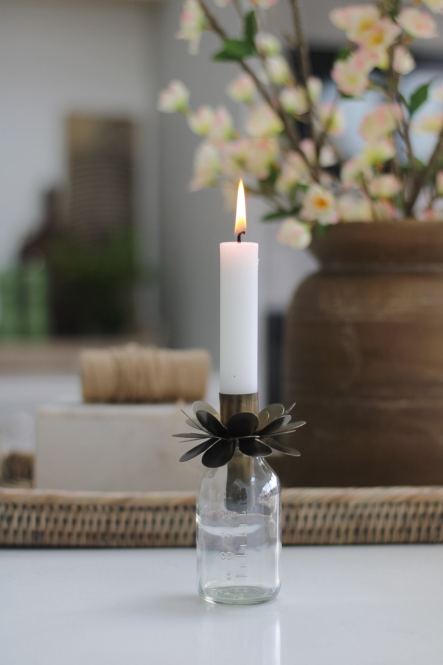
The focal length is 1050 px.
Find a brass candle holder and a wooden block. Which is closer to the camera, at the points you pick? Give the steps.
Brass candle holder: pixel (237, 429), depth ≈ 57.6 cm
Wooden block: pixel (112, 449), depth ≈ 77.4 cm
Depths: 57.6 < 77.4
Answer: brass candle holder
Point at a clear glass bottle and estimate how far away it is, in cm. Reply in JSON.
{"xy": [239, 532], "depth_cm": 58.5}
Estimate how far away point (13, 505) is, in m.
0.687
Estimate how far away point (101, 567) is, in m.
0.655
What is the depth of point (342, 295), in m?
0.787
